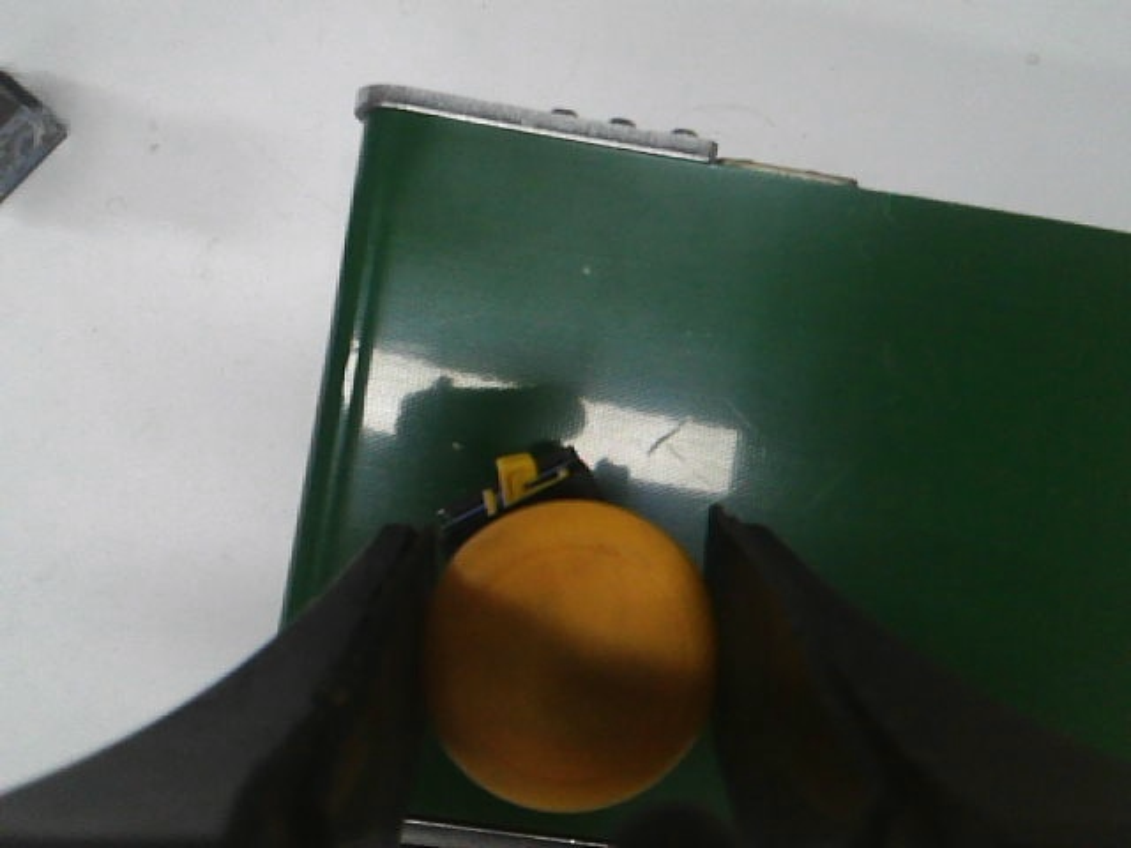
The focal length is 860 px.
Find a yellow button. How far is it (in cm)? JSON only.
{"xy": [571, 643], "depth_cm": 11.2}
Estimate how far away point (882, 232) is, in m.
0.20
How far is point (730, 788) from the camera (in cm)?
11.1
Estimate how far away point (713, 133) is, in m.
0.27
